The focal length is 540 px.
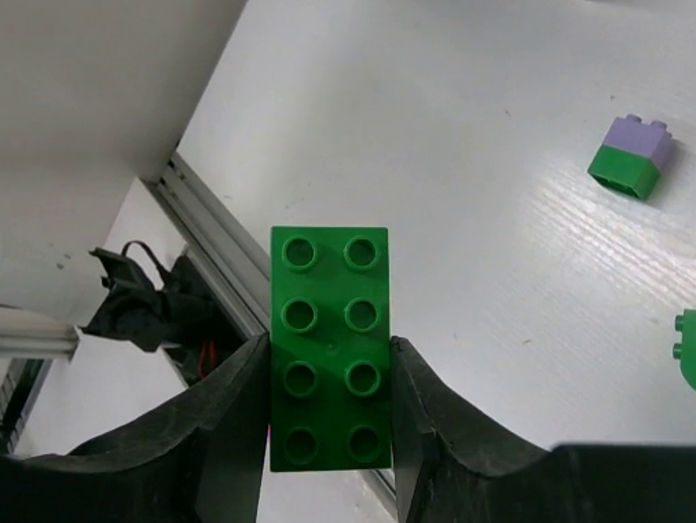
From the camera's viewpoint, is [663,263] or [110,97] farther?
[110,97]

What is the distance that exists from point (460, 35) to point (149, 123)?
1.576ft

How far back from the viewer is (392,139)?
0.497m

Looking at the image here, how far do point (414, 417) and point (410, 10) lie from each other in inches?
19.55

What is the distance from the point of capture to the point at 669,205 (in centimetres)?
33.6

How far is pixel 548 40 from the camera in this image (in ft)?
1.350

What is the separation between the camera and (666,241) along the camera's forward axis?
0.334 m

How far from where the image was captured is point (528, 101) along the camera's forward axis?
413 millimetres

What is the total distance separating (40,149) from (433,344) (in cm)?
58.5

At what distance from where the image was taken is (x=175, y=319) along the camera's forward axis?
0.574 metres

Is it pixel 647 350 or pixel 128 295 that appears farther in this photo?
pixel 128 295

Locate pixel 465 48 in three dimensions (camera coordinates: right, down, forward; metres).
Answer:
(0.099, -0.180, 0.461)

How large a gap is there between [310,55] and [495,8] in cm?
22.1

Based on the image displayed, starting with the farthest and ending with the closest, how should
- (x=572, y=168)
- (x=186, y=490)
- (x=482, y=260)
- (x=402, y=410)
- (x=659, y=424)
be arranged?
(x=482, y=260), (x=572, y=168), (x=659, y=424), (x=402, y=410), (x=186, y=490)

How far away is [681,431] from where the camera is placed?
1.016 feet

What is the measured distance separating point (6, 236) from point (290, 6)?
15.70 inches

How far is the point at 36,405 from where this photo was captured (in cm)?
92.3

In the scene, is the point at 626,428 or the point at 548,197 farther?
the point at 548,197

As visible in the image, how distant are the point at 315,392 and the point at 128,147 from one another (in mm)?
729

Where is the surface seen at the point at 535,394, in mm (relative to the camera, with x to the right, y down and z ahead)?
(130, 92, 370)

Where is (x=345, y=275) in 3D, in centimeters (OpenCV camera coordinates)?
(-0.1, 0.4, 14.1)

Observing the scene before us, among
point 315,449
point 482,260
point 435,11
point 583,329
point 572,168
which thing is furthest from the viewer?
point 435,11

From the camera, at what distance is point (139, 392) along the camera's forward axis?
708 millimetres
